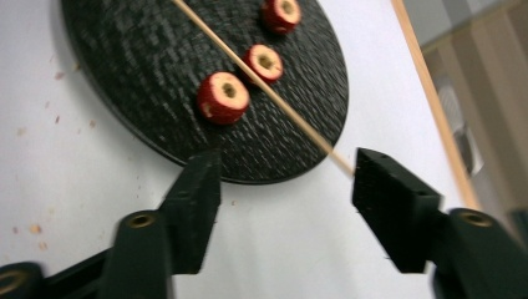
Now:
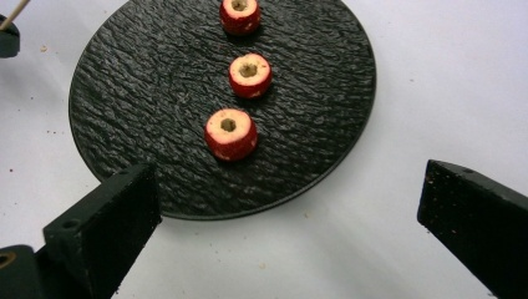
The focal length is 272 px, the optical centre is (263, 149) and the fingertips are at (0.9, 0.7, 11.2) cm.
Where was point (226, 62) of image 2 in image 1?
[245, 39]
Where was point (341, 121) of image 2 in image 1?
[303, 151]
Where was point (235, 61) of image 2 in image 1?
[260, 47]
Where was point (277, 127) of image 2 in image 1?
[255, 121]
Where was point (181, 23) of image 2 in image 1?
out of view
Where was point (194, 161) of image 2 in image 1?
[175, 97]
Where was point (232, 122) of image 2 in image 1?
[231, 91]
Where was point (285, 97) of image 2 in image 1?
[273, 104]
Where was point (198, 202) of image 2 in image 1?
[161, 133]
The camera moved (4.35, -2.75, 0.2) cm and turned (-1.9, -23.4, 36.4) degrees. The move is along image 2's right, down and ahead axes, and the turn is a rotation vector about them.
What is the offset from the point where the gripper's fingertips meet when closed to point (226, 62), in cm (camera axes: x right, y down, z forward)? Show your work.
In image 1: (245, 39)
Lens distortion: small
Without the rotation = (245, 39) rotated by (1.9, 23.4, -36.4) degrees = (284, 27)
Disparity in x = 284 - 226 = 58 px
Pixels from centre = 284 - 263 = 21 px
Depth = (focal length * move right - pixels from centre * move ahead) / disparity = (272 * 4.35 - 21 * 0.2) / 58 = (1183.2 - 4.2) / 58 = 1179 / 58 = 20.3 cm
Right of the camera = (x - centre x) * depth / focal length = (226 - 263) * 20.3 / 272 = -2.8 cm
Down from the camera = (y - centre y) * depth / focal length = (62 - 149) * 20.3 / 272 = -6.5 cm
Offset = (right, down, depth) - fingertips = (-2.8, -6.5, 20.3) - (0.9, 0.7, 11.2) = (-3.7, -7.2, 9.1) cm
Between the fingers? no
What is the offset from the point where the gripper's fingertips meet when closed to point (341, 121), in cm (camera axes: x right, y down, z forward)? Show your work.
In image 1: (303, 151)
Lens distortion: small
Without the rotation = (303, 151) rotated by (1.9, 23.4, -36.4) degrees = (412, 76)
Disparity in x = 412 - 341 = 71 px
Pixels from centre = 412 - 263 = 149 px
Depth = (focal length * move right - pixels from centre * move ahead) / disparity = (272 * 4.35 - 149 * 0.2) / 71 = (1183.2 - 29.8) / 71 = 1153.4 / 71 = 16.2 cm
Right of the camera = (x - centre x) * depth / focal length = (341 - 263) * 16.2 / 272 = 4.6 cm
Down from the camera = (y - centre y) * depth / focal length = (121 - 149) * 16.2 / 272 = -1.7 cm
Offset = (right, down, depth) - fingertips = (4.6, -1.7, 16.2) - (0.9, 0.7, 11.2) = (3.7, -2.4, 5.0) cm
Between the fingers? no
